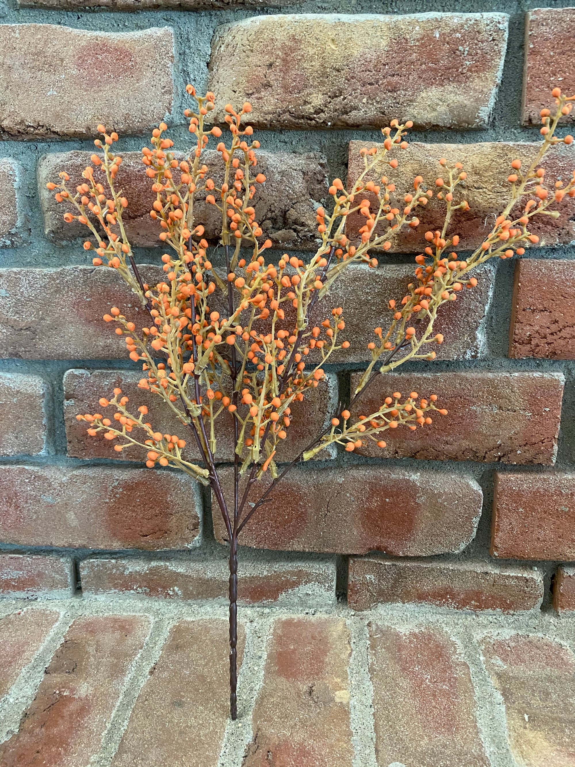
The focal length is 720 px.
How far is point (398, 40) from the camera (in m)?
0.490
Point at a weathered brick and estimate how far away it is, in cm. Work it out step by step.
Position in the image: (361, 68)
Endpoints: (209, 68), (501, 66)
Size in the image = sqrt((501 - 209)^2 + (68 - 66)^2) = 292 px
Actual size: about 20.0 cm
Depth = focal length * actual size / size in the image = 720 * 20.0 / 292 = 49.3 cm
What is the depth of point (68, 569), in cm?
58.8
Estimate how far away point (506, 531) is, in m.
0.555
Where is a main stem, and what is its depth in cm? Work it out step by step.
Position in the image: (235, 522)
Endpoints: (228, 246), (235, 718)
Size in the image = sqrt((235 - 228)^2 + (718 - 246)^2) = 472 px
Actual size: about 30.5 cm
Depth = focal length * actual size / size in the image = 720 * 30.5 / 472 = 46.5 cm
